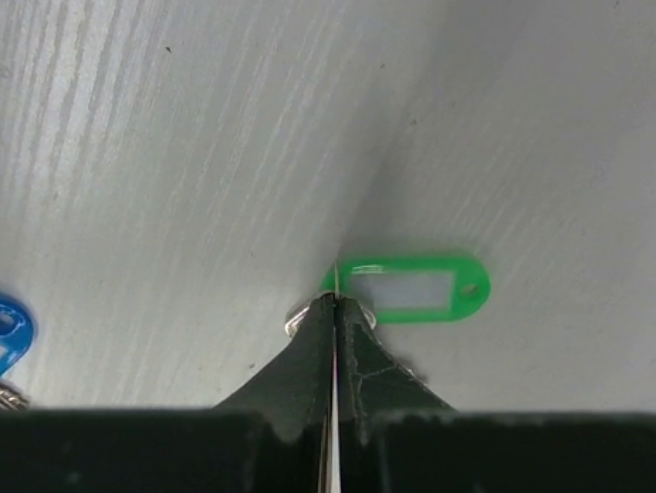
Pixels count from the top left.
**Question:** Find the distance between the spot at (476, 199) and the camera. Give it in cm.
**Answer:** about 15.0 cm

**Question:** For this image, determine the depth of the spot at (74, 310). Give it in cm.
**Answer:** about 15.6 cm

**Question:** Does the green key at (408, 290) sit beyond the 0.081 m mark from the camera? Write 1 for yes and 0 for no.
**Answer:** 1

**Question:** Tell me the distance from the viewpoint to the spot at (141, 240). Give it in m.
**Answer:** about 0.148 m

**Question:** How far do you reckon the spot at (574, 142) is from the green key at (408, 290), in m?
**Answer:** about 0.060 m

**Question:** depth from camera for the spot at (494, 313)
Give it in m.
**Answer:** about 0.167 m

